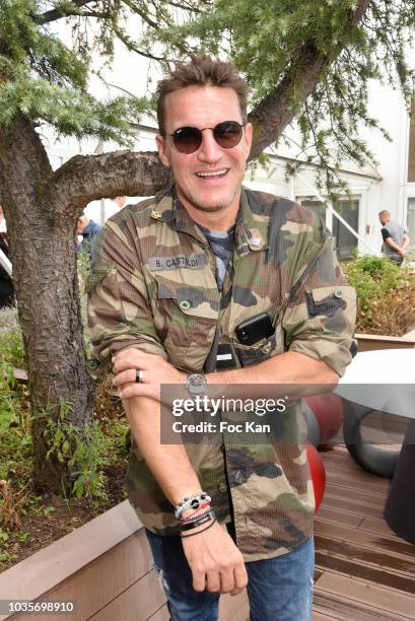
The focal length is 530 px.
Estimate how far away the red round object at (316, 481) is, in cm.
277.9
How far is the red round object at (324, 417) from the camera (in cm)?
366.8
